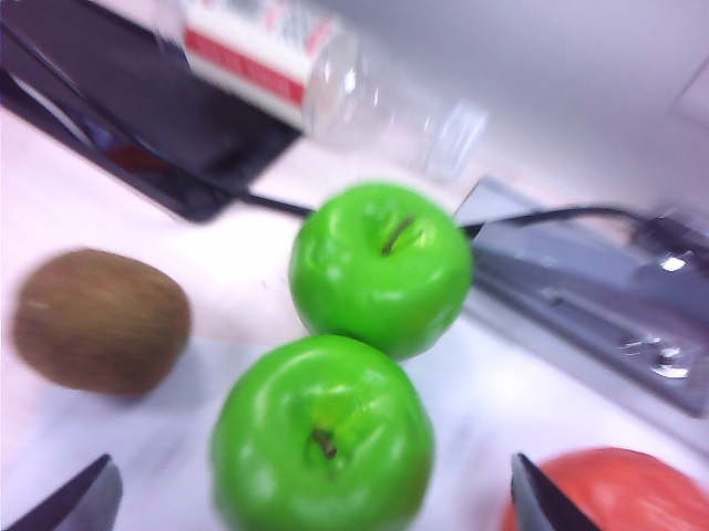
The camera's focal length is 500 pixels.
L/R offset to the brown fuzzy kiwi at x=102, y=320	94 millimetres left.
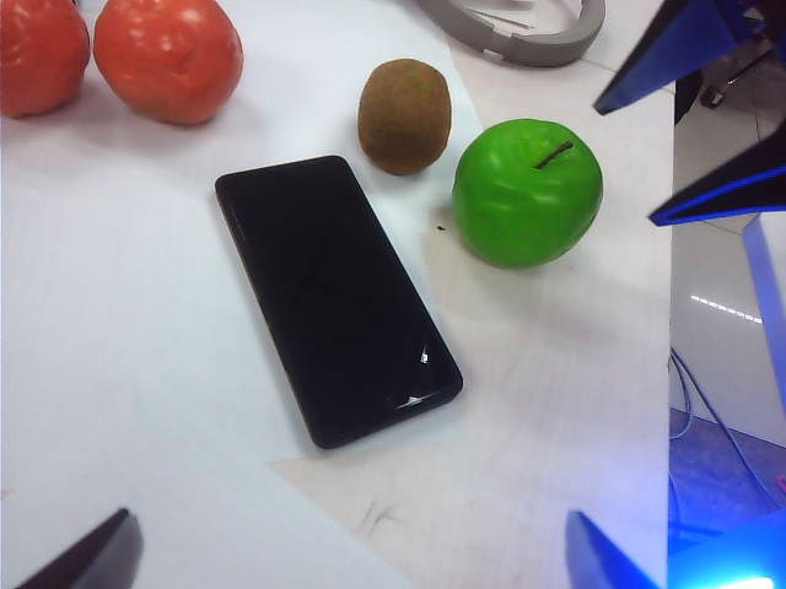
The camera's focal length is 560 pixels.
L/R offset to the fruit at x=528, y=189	71 millimetres right.
